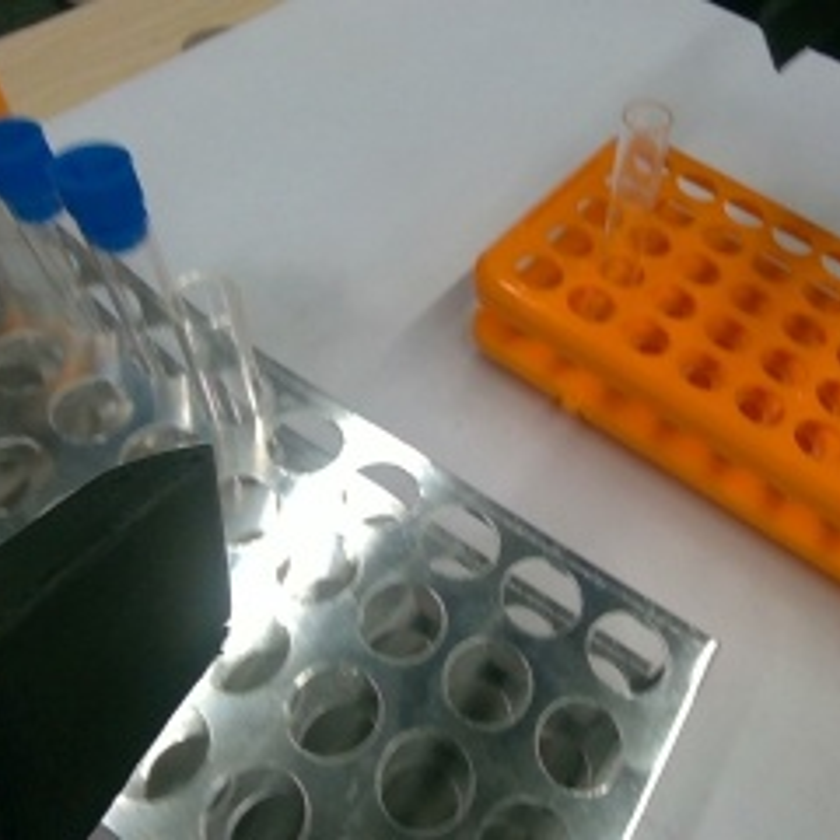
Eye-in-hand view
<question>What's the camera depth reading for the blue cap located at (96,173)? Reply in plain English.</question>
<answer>It's roughly 156 mm from the lens.</answer>
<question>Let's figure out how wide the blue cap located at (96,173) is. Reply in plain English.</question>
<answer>It measures about 15 mm.</answer>
